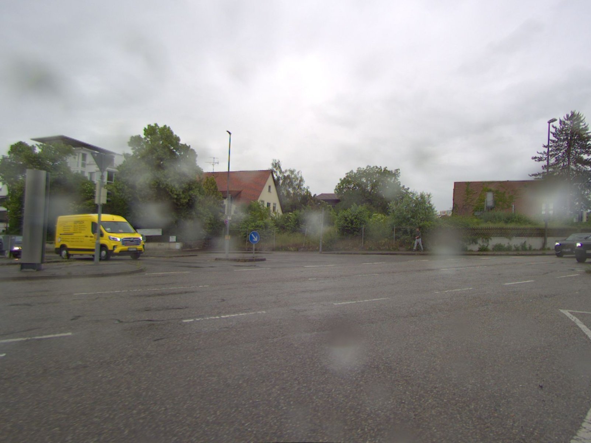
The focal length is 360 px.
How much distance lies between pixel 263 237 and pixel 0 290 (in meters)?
24.5

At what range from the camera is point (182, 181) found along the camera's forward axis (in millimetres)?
33409

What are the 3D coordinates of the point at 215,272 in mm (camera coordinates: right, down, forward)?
(-2369, 1458, 10887)

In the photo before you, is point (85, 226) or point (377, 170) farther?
point (377, 170)

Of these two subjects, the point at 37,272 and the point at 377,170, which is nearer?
the point at 37,272

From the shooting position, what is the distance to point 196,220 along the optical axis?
117ft

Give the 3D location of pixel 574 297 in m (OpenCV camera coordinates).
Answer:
(5.99, 1.56, 7.66)

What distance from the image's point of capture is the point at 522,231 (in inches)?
1113

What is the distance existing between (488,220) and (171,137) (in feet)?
94.1

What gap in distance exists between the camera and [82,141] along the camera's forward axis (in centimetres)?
6063

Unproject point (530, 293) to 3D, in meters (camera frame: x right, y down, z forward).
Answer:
(5.26, 1.55, 7.99)

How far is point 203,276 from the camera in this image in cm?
1034

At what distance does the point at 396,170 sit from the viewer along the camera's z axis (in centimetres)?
7469

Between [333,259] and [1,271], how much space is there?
1121cm

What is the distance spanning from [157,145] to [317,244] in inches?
670

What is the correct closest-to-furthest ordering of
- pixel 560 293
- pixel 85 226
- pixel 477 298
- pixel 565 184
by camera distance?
pixel 477 298 → pixel 560 293 → pixel 85 226 → pixel 565 184

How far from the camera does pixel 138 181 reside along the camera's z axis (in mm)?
30926

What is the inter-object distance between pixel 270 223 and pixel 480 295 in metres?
26.1

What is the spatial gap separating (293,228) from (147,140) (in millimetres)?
15060

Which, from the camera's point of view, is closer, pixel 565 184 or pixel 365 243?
pixel 365 243

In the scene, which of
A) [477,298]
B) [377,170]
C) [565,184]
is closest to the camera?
[477,298]

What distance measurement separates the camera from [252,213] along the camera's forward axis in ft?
110

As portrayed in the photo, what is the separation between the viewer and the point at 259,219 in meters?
32.1
